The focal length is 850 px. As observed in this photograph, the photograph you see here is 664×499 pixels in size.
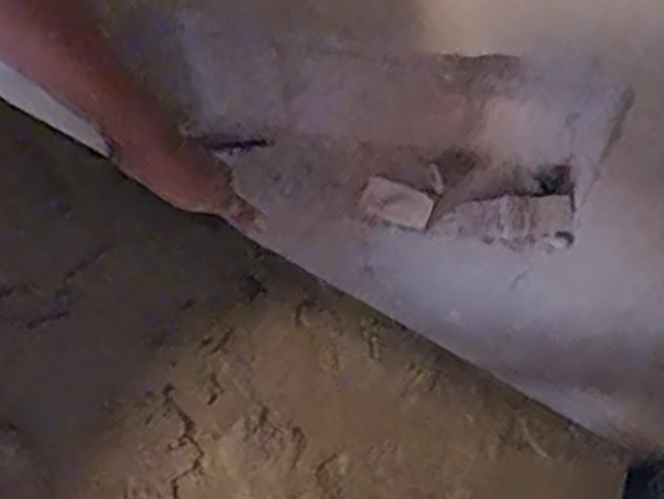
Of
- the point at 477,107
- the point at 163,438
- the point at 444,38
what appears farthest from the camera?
the point at 477,107

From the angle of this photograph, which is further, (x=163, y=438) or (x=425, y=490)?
(x=425, y=490)

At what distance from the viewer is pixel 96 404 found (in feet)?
2.097

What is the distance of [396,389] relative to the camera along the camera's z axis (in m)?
0.824

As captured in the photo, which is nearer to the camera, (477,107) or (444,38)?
(444,38)

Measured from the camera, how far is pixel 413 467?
0.822 m

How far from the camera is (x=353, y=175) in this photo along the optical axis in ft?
3.779

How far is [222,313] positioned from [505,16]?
1.160 ft

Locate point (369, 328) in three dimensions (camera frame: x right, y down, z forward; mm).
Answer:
(36, 79, 823)

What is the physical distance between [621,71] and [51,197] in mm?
515

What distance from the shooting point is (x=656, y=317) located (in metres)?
1.147

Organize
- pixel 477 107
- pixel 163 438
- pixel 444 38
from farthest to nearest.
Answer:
pixel 477 107
pixel 444 38
pixel 163 438

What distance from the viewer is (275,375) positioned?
0.744 meters

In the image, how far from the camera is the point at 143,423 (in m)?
0.662

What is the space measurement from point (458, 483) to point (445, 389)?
10.0 cm

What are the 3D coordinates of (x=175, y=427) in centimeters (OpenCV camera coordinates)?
(-12.7, 14.6, 67.7)

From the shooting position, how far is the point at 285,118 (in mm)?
1157

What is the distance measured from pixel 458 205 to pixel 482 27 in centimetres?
37.6

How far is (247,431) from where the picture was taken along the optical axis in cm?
71.4

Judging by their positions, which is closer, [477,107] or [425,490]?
[425,490]

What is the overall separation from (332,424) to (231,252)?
18.2 centimetres

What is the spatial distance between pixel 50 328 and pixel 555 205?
27.20 inches

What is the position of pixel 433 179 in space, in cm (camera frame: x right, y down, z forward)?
(13.3, -8.6, 113.3)
